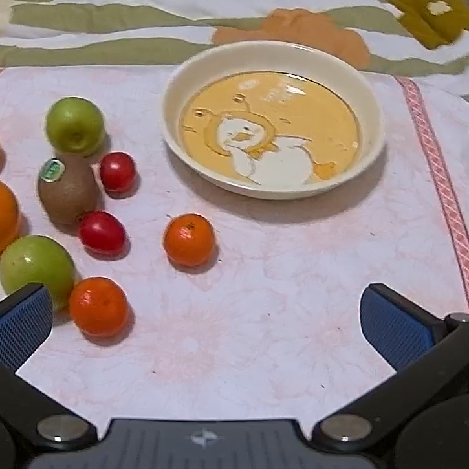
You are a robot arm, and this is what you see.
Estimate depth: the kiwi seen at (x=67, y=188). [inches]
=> 13.9 inches.
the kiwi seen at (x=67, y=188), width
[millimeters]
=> 47 millimeters.
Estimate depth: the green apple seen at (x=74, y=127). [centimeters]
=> 39.4 centimeters.
